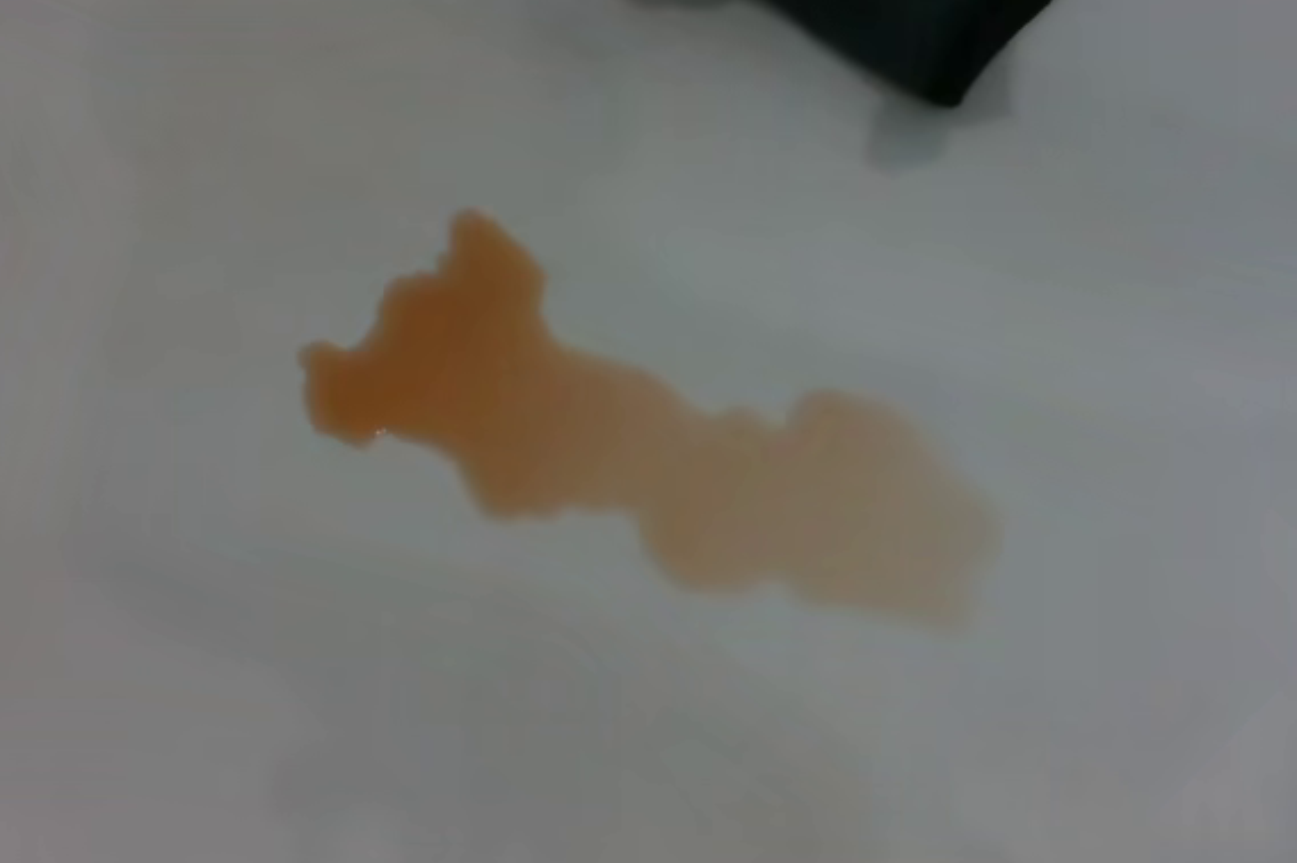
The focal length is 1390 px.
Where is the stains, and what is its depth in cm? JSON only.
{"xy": [635, 444], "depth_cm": 26.4}
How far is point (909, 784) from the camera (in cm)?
24.5
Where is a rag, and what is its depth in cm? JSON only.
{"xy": [909, 7], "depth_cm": 30.6}
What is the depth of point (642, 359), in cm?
27.2
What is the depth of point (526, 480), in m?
0.257
